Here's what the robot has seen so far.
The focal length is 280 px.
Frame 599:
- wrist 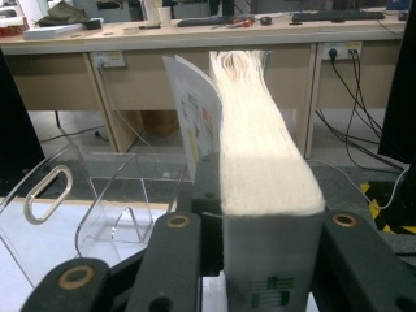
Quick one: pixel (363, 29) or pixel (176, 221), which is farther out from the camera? pixel (363, 29)
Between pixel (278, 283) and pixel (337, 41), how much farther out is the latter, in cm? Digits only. 121
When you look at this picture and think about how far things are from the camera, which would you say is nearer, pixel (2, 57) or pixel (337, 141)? pixel (2, 57)
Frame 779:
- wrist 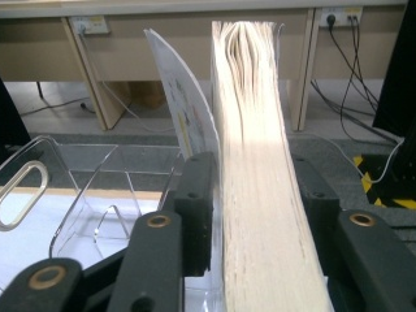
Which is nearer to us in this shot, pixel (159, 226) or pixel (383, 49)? pixel (159, 226)
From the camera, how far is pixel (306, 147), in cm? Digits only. 153
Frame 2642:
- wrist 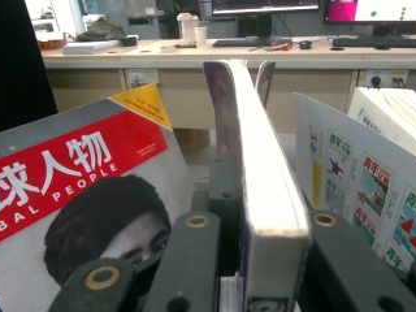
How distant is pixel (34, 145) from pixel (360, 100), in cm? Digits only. 24
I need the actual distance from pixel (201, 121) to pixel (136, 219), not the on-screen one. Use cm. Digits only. 135
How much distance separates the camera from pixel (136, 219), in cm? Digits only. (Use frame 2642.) 25
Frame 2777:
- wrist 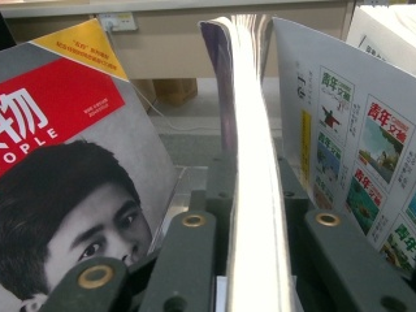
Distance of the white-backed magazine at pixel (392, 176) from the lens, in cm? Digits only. 11
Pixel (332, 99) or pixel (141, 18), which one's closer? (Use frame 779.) pixel (141, 18)
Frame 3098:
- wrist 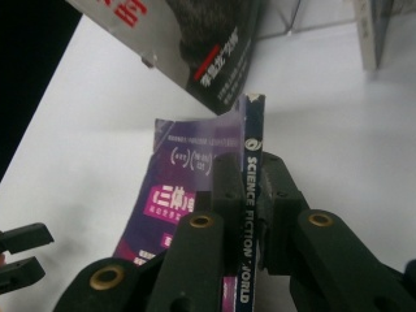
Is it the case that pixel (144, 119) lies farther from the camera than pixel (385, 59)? yep
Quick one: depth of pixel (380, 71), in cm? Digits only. 17
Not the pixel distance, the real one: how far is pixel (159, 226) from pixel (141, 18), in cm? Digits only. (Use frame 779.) 148
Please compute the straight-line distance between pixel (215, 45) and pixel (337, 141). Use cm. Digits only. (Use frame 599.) 102
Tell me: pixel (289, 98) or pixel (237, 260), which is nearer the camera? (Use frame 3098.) pixel (237, 260)
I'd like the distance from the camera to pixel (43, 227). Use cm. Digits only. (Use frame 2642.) 20
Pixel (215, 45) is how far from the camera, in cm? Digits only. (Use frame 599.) 138
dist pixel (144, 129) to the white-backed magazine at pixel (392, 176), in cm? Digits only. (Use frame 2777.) 19
